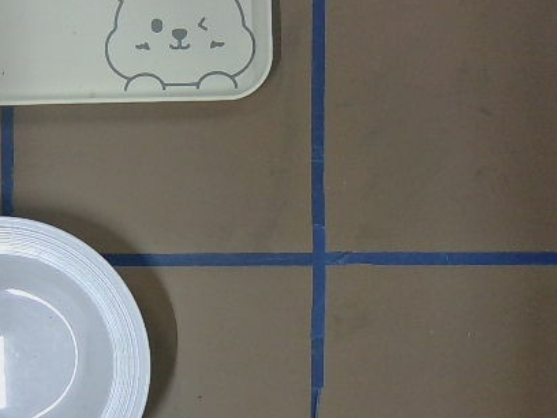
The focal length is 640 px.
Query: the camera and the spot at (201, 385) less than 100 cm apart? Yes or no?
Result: Yes
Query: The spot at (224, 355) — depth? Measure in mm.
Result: 499
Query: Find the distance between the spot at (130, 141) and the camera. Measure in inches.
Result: 19.4
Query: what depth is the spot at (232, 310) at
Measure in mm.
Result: 499
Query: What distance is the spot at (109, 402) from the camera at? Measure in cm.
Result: 47.2
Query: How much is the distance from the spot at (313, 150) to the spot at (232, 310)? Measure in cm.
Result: 14.1
